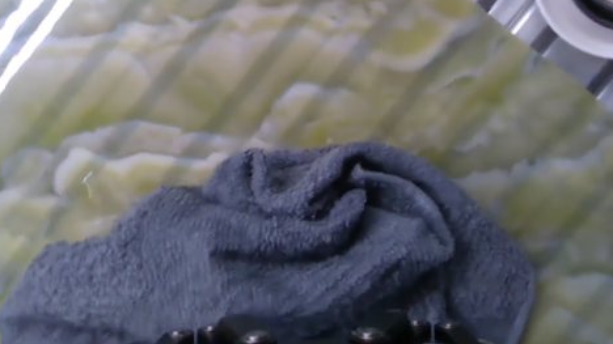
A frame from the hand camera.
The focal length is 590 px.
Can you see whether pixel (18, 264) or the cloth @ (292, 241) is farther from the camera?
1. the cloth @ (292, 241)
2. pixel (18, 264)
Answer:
2
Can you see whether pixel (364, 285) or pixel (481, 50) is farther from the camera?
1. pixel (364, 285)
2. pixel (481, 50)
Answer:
2
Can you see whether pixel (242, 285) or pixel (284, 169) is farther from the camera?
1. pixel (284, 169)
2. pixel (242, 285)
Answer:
1
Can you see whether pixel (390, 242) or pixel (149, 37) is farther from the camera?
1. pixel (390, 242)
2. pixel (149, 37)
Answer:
2
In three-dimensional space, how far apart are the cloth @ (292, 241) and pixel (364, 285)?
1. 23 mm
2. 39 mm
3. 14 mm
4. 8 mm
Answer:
2
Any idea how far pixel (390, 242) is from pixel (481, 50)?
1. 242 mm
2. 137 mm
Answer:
2
